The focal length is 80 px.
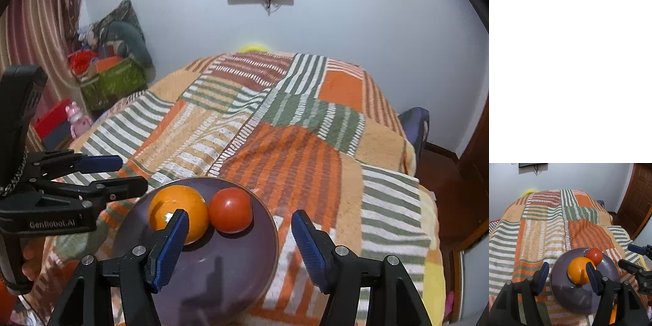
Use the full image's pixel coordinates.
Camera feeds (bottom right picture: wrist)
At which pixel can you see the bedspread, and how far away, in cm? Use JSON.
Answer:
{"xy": [545, 233], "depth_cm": 27.4}

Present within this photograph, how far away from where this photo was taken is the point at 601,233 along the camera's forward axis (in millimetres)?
302

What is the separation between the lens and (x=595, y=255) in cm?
19.1

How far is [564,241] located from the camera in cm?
25.2

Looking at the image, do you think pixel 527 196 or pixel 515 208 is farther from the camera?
pixel 527 196

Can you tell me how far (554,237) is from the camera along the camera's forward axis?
23.8cm

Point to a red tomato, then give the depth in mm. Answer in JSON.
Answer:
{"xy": [594, 255], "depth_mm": 190}

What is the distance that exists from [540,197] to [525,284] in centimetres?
44.5

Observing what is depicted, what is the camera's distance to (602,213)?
0.427 metres

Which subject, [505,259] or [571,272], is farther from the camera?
[505,259]

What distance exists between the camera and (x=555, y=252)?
218 millimetres

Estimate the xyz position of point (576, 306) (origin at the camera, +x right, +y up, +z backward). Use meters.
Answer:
(0.014, -0.141, -0.134)

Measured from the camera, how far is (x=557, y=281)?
16.8 centimetres

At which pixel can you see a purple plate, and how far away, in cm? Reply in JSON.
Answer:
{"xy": [562, 283], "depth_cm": 16.8}

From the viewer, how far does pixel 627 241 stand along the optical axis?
12.22 inches

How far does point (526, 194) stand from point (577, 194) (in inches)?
32.76

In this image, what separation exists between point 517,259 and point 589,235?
26.6cm

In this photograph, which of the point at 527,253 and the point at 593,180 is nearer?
the point at 527,253

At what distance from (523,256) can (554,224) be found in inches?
6.44

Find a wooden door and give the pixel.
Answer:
(640, 195)

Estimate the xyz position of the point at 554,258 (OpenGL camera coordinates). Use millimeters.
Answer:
(-45, -38, -207)
